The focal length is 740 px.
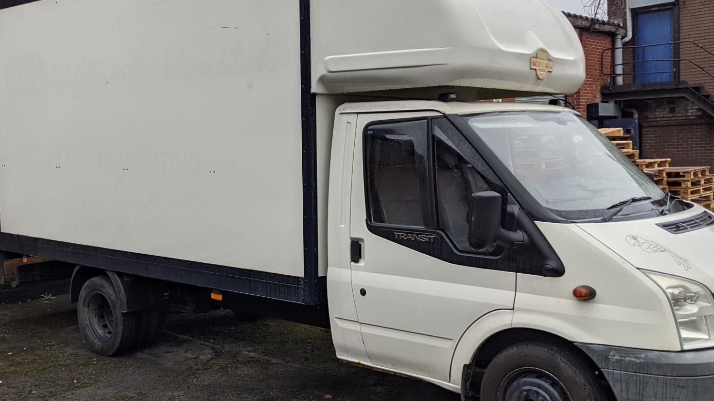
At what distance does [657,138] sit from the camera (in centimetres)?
2015

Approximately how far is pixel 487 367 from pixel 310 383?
197 cm

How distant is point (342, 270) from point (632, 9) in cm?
1862

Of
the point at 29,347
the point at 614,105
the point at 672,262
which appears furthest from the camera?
the point at 614,105

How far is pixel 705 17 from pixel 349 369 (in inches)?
688

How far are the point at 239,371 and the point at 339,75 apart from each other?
9.58ft

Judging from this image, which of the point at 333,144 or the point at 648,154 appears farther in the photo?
the point at 648,154

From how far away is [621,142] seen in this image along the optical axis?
45.7 feet

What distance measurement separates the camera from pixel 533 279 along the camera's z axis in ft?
13.6

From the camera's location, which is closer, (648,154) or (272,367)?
(272,367)

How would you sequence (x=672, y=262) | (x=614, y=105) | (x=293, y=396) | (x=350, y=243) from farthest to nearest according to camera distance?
(x=614, y=105), (x=293, y=396), (x=350, y=243), (x=672, y=262)

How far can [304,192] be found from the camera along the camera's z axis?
4915 mm

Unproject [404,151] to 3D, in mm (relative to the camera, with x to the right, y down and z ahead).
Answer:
(298, -306, 4644)

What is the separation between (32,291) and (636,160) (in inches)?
408

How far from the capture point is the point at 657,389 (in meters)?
3.86

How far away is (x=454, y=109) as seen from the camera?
4.53 m

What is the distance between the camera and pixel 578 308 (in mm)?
4037

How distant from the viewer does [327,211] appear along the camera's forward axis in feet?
16.2

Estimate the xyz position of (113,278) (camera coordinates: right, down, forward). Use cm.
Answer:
(-218, 70, 651)

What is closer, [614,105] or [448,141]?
[448,141]

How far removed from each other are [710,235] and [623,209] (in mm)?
532

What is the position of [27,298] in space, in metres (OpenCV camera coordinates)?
(-4.18, 1.24, 9.19)

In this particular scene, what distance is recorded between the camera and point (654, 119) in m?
20.1
